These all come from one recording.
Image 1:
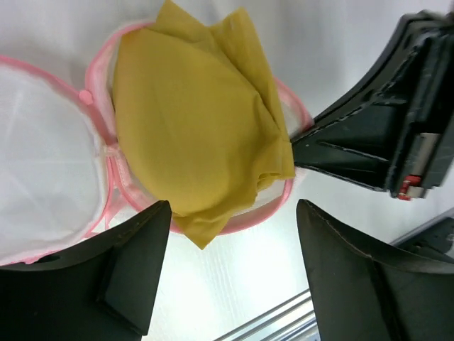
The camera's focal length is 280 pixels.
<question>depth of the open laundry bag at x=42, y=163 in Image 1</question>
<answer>That's 21.7 centimeters.</answer>
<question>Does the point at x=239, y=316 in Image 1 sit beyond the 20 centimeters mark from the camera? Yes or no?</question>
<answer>yes</answer>
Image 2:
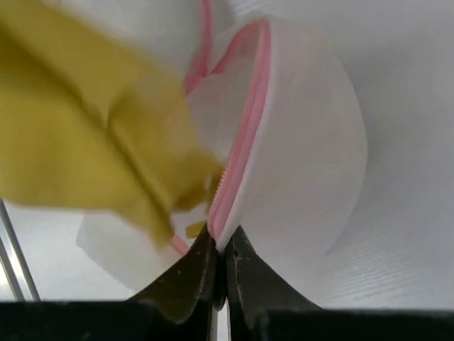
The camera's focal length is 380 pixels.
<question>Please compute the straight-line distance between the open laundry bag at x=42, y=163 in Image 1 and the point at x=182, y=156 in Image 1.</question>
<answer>Looks like 11.7 centimeters.</answer>
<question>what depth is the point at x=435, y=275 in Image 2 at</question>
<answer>Depth: 23.8 centimeters.</answer>
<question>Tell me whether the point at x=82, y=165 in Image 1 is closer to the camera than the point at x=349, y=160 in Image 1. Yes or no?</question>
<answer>no</answer>
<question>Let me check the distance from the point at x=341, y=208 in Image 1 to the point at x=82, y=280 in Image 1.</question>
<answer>35.8 centimeters</answer>
